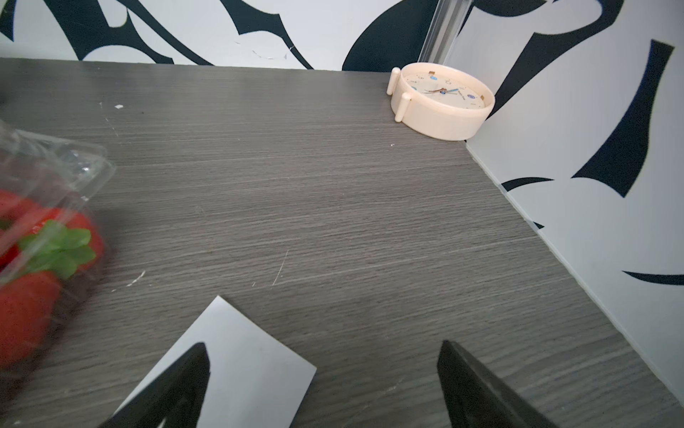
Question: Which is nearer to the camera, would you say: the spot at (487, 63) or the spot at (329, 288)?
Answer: The spot at (329, 288)

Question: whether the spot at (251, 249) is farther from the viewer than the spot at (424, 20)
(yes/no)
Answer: No

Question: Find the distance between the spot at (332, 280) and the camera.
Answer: About 6.6 inches

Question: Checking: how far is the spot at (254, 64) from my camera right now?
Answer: About 15.2 inches

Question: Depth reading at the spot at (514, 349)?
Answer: About 6.2 inches

